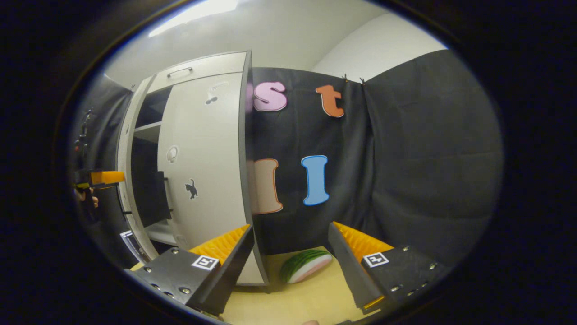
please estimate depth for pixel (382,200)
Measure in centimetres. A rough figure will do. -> 70 cm
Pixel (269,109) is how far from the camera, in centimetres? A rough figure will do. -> 68 cm
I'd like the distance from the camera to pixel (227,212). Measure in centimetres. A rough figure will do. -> 32 cm
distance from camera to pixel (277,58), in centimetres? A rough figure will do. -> 140 cm
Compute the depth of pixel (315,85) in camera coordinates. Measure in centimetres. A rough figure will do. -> 74 cm
